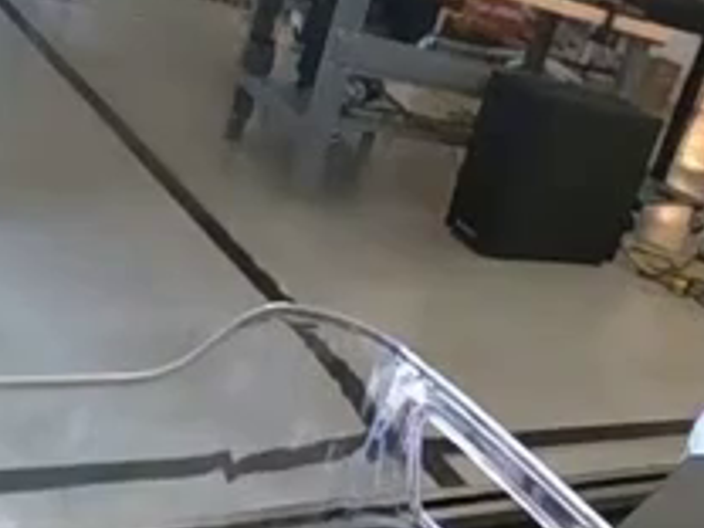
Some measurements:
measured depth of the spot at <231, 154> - 3.992 m
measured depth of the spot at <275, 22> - 4.078 m
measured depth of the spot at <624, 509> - 0.480 m
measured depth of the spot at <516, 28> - 3.887 m
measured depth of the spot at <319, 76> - 3.782 m
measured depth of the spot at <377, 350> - 0.337 m
